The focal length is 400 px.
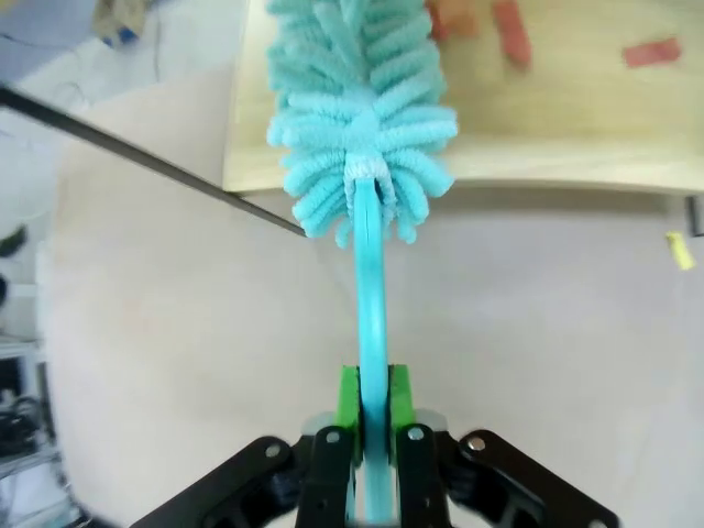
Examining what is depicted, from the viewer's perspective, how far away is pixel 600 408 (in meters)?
0.29

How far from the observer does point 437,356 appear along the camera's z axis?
334 mm

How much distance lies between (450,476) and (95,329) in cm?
51.2

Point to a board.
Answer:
(572,122)

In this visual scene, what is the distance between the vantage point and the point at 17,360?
1.51 metres

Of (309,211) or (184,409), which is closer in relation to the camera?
(309,211)

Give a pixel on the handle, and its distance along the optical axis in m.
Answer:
[371,331], 0.127 m

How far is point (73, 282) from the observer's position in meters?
0.48

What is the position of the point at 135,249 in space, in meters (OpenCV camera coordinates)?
(-0.246, -0.032, 0.441)

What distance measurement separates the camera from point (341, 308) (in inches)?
14.24

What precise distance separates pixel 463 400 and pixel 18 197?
2.29 meters

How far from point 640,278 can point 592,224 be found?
6.6 cm

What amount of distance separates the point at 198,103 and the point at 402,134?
37.6cm

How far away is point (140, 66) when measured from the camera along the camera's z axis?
1.52 meters

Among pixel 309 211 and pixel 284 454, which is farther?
pixel 309 211

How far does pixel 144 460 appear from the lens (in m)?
0.43

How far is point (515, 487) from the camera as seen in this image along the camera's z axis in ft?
0.26

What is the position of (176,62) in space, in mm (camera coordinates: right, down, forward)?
(-705, -917, 1461)

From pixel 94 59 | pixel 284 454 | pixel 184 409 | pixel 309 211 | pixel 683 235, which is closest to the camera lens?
pixel 284 454
